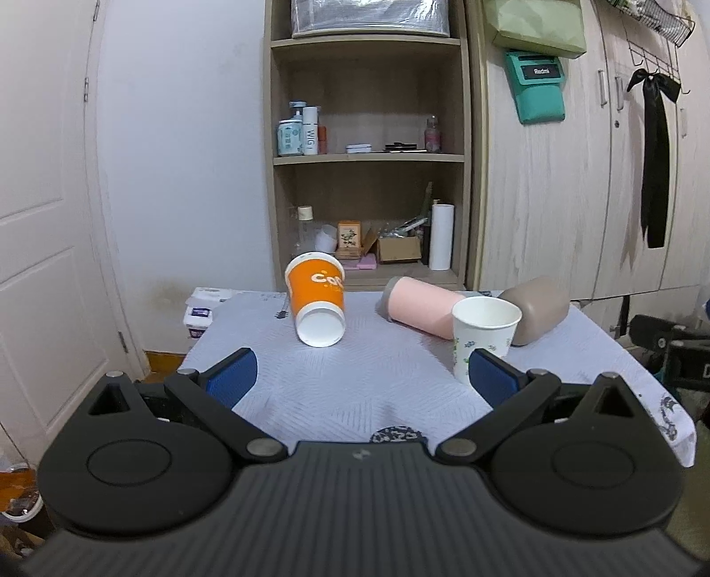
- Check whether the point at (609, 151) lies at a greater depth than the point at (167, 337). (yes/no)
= No
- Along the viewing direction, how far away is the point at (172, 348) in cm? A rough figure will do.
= 130
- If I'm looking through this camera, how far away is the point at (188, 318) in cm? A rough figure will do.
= 91
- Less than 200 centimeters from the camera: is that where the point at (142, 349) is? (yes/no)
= Yes
